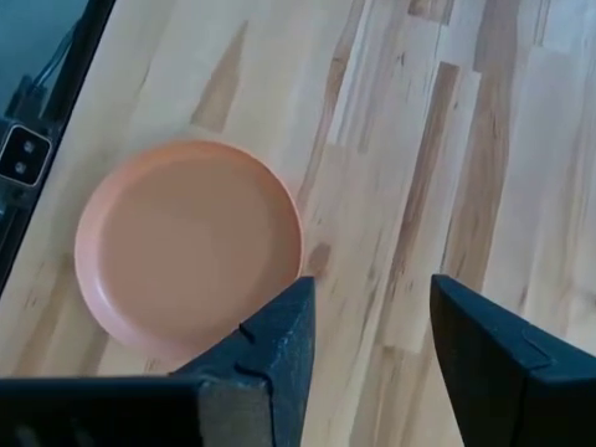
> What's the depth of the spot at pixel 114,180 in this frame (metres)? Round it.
around 0.36 m
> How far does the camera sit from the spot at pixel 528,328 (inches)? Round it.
around 3 in
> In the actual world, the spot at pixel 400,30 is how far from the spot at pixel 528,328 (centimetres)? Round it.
around 39 cm
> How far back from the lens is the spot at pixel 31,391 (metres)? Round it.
around 0.04 m
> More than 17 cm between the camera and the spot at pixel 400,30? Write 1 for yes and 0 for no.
1
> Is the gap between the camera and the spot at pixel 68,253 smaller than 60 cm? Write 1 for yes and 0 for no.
1
